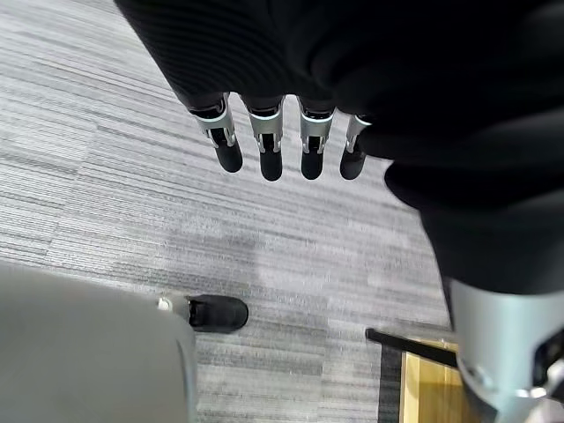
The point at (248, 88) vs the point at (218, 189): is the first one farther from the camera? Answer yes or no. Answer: No.
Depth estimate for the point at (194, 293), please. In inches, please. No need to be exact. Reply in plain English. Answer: It's about 20 in away.
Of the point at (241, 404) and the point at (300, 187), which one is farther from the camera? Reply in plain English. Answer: Looks like the point at (300, 187).
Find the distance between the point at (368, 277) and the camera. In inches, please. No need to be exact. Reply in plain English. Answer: Estimated at 24 in.
